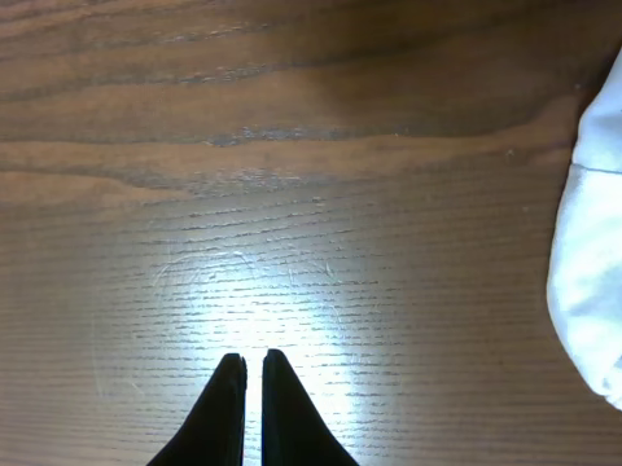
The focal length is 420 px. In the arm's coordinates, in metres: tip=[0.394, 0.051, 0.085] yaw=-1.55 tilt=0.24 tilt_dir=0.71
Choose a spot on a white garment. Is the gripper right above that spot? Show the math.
White garment: pixel (609, 282)
Spot straight below the gripper: (286, 256)
Error right in the picture: about 0.123 m
Error up in the picture: about 0.001 m
Picture right, in the arm's axes = (cos(yaw), sin(yaw)) = (cos(-1.55), sin(-1.55)) = (0.021, -1.000)
Picture up, in the arm's axes = (-sin(yaw), cos(yaw)) = (1.000, 0.021)
Move = error right * picture right + error up * picture up = 0.123 * (0.021, -1.000) + 0.001 * (1.000, 0.021) = (0.004, -0.123) m
Target = tip + move = (0.394, 0.051) + (0.004, -0.123) = (0.398, -0.072) m
Distance to move = sqrt(0.004^2 + (-0.123)^2) = 0.123 m
Lined up (within 0.02 m)? 0.123 >= 0.02, so no
